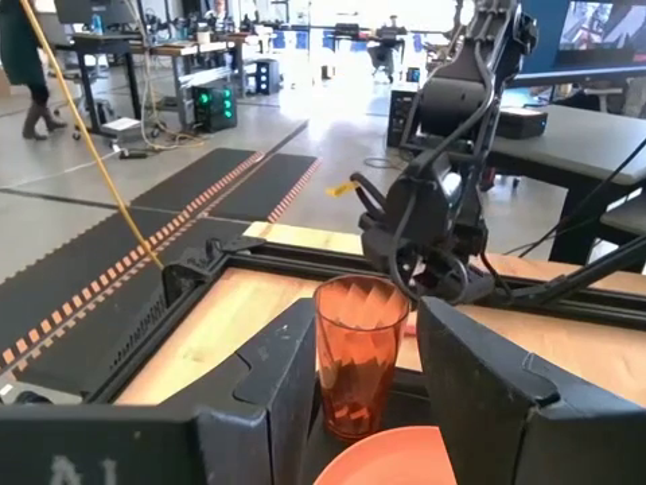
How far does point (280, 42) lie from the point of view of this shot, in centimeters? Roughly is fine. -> I'd estimate 553 centimeters.
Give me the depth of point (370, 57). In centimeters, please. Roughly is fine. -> 547 centimeters from the camera.
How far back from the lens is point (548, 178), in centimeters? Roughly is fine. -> Depth: 89 centimeters.
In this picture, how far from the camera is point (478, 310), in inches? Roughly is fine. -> I'd say 26 inches.
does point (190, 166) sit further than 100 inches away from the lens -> Yes
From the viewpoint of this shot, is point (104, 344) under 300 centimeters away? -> Yes
